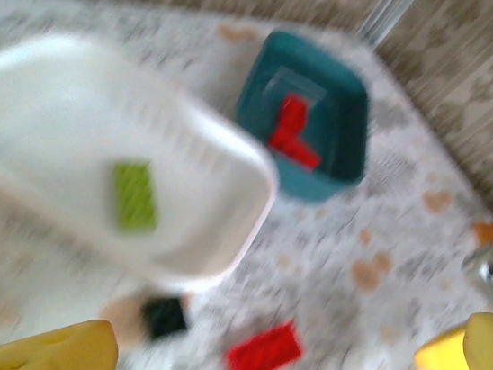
Teleop check — nudging the hand 20 centimetres forward, would it still be short of the shallow white plastic tub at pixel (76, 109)? Yes or no?
yes
The shallow white plastic tub right of the gripper? Yes or no?
no
